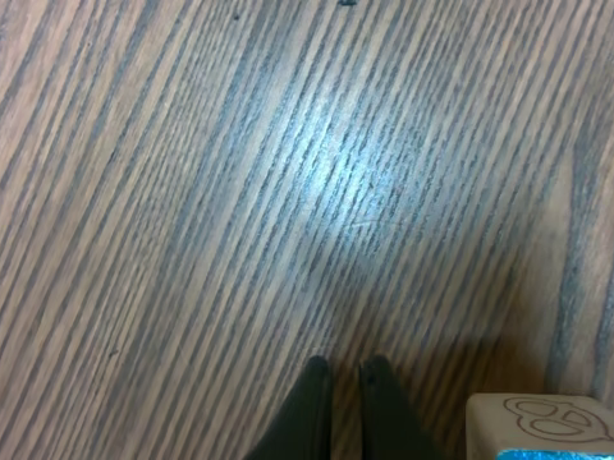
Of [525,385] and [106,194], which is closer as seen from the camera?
[525,385]

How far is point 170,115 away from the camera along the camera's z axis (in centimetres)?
12.1

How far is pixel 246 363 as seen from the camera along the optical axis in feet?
0.37

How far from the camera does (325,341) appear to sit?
0.11m

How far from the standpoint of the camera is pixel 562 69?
0.322 feet

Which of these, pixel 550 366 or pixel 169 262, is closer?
pixel 550 366

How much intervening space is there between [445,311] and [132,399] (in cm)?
8.8

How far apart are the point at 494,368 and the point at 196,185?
0.09 meters

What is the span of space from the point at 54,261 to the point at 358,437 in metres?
0.10

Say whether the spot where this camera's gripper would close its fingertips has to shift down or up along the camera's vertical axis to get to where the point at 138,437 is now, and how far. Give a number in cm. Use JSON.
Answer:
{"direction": "down", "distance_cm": 2.3}

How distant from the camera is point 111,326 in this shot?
0.397 ft

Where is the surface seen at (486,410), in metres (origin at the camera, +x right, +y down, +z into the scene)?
(0.038, 0.038, 0.084)

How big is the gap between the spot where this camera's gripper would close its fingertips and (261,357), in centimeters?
2.4

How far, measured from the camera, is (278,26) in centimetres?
11.6

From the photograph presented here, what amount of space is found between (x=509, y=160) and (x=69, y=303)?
0.13 metres

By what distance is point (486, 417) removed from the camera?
8.1cm

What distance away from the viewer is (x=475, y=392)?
0.10 meters

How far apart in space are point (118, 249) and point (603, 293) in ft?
0.42

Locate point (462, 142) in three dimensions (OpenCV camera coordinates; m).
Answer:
(0.039, -0.022, 0.102)

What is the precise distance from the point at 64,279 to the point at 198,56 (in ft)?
0.24

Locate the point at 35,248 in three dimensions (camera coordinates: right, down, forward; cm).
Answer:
(-8.0, 0.5, 12.8)

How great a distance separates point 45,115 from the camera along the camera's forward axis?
0.428 feet

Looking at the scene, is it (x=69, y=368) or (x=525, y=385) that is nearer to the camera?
(x=525, y=385)

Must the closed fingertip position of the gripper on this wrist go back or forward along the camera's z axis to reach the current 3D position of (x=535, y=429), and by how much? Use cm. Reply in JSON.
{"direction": "back", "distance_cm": 2.1}

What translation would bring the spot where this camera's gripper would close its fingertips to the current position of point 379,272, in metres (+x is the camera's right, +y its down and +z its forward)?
(0.012, -0.023, 0.010)
